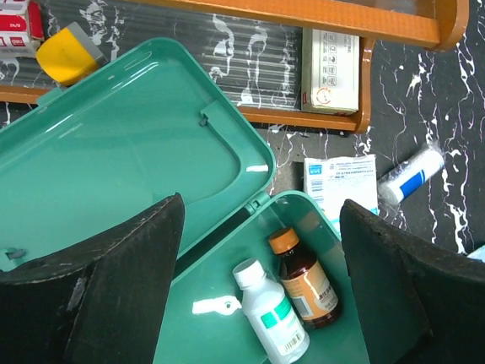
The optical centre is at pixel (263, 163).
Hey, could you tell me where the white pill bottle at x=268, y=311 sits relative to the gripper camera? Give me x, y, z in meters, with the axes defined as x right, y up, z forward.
[0.005, -0.139, 0.311]
